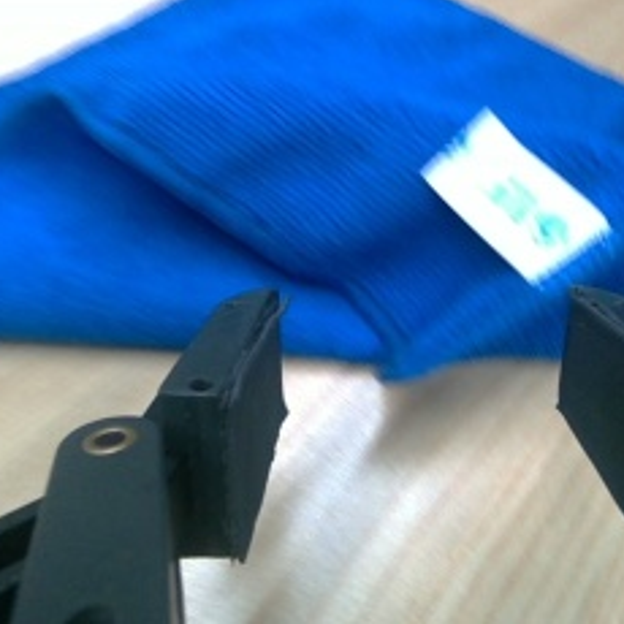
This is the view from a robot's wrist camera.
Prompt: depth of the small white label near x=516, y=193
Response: about 16.1 cm

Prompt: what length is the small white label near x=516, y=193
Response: about 4.8 cm

